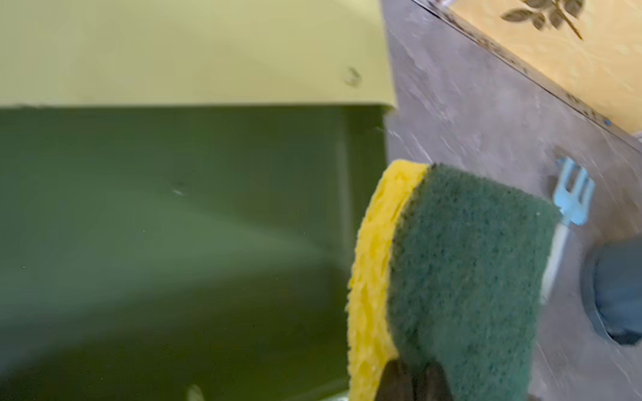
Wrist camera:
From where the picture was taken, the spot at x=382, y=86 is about 186 mm away.
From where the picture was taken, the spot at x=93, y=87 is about 148 mm away.
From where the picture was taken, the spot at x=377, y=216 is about 104 mm away.
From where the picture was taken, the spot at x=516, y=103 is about 521 mm away.
